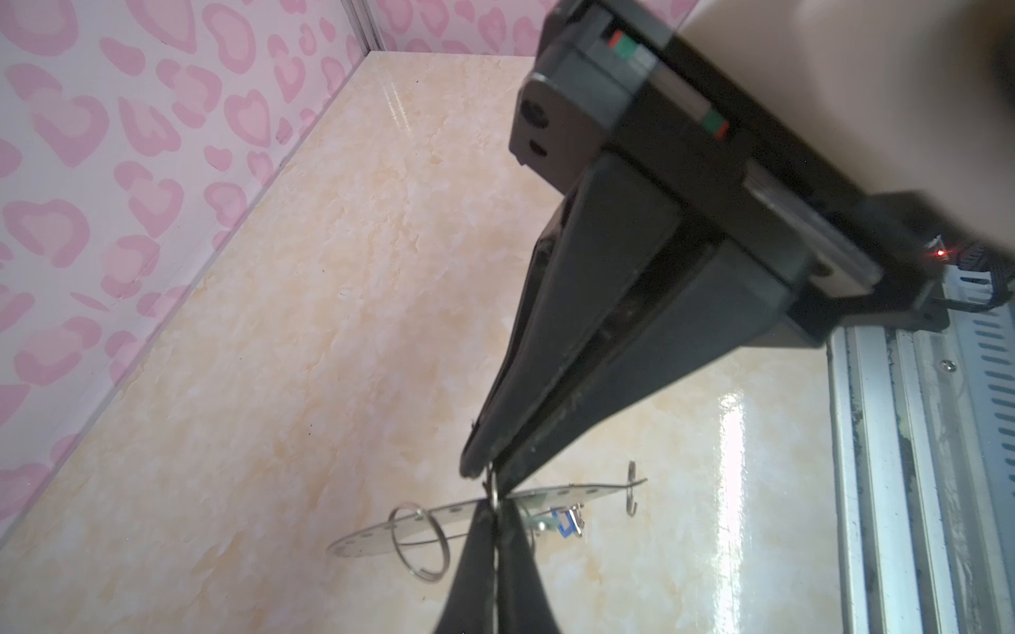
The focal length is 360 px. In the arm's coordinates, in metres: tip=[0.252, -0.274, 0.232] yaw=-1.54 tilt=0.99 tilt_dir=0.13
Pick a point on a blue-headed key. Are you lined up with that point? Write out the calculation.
Blue-headed key: at (566, 521)
Going straight down, the gripper lands at: (538, 524)
Gap right in the picture ≈ 0.023 m
Gap up in the picture ≈ 0.001 m
Picture right, in the arm's axes = (cos(yaw), sin(yaw)) = (cos(-1.54), sin(-1.54)) = (0.031, -1.000)
Picture up, in the arm's axes = (-sin(yaw), cos(yaw)) = (1.000, 0.031)
Move = gap right * picture right + gap up * picture up = 0.023 * (0.031, -1.000) + 0.001 * (1.000, 0.031) = (0.002, -0.023) m
New position = tip + move = (0.252, -0.274) + (0.002, -0.023) = (0.254, -0.297) m
Distance to move = sqrt(0.002^2 + (-0.023)^2) = 0.023 m
Lined up (within 0.02 m)? 0.023 >= 0.02, so no
